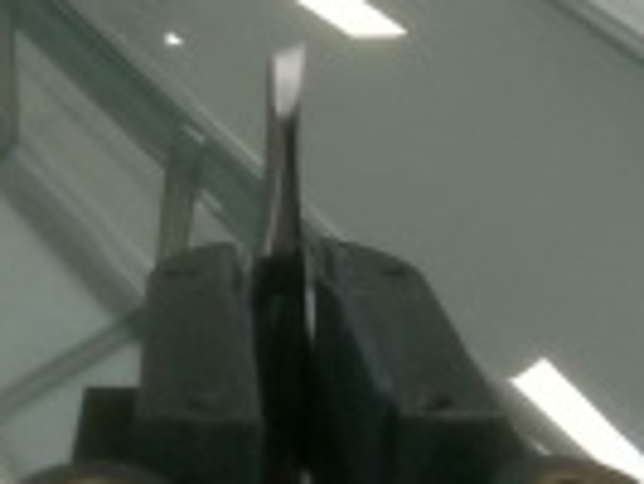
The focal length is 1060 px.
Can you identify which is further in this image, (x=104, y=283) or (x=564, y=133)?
(x=564, y=133)

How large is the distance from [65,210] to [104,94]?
0.03 meters

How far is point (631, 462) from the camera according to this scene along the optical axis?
182mm

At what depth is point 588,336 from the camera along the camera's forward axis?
198 millimetres

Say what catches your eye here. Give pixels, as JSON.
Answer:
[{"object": "thin clear divider strip", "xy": [283, 137]}]

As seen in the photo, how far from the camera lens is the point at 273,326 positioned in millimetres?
99

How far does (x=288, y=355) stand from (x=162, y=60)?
0.13 metres

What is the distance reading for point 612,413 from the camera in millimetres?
188

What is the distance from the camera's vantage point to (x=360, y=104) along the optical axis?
8.85 inches

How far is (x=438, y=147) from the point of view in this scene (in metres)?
0.22

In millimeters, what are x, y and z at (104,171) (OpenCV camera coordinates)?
(-40, -13, 187)

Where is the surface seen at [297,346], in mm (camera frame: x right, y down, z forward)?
(-3, 10, 100)

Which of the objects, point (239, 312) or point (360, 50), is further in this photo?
point (360, 50)

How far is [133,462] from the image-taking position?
0.242ft

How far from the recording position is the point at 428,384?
0.263ft

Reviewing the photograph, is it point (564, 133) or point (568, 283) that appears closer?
point (568, 283)

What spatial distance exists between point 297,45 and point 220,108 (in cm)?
2.8

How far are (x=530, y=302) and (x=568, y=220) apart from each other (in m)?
0.02
